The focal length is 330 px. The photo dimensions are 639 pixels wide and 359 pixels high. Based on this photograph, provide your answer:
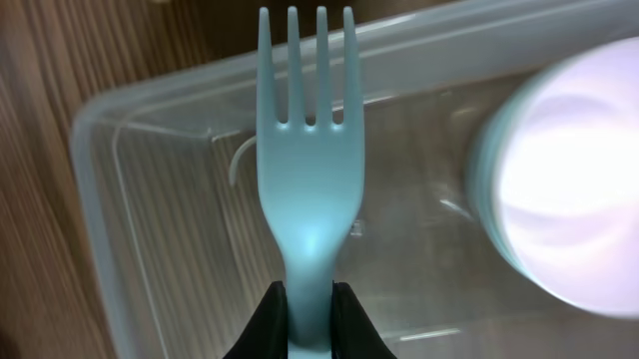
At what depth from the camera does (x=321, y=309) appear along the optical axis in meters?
0.080

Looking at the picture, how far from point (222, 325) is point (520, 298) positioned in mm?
204

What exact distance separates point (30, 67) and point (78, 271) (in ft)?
0.473

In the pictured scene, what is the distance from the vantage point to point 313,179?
8.1cm

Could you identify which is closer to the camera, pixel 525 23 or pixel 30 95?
pixel 525 23

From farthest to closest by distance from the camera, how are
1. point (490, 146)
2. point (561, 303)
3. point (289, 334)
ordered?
point (561, 303)
point (490, 146)
point (289, 334)

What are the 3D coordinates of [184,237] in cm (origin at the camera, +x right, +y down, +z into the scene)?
(-9.1, 4.1, 22.2)

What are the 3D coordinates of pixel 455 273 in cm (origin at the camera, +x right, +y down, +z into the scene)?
(9.2, 6.3, 21.3)

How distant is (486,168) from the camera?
0.626 feet

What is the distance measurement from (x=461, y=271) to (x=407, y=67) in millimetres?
137

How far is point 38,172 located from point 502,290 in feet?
1.073

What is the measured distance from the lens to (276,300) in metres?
0.078

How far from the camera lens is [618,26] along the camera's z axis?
0.192 meters

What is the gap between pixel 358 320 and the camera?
0.068m

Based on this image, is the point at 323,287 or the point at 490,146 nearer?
the point at 323,287

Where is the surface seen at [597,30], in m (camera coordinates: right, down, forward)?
(0.168, -0.089, 0.192)

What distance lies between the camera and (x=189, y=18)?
206mm

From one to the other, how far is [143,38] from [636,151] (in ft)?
0.900

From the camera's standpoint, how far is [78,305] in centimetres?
23.3

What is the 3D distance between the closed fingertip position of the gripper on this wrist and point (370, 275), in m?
0.131

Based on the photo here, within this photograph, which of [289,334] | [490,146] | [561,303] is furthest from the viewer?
[561,303]

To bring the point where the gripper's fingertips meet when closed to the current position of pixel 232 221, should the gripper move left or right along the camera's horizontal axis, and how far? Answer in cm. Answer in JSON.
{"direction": "left", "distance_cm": 5.7}

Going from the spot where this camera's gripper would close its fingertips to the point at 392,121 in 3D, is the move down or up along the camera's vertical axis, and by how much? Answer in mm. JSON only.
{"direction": "up", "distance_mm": 71}

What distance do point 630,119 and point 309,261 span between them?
15.4 cm

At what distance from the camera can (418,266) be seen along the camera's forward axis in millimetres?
214

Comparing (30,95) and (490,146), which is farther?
(30,95)

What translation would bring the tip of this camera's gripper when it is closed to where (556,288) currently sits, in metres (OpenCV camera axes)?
(0.109, 0.015, 0.050)
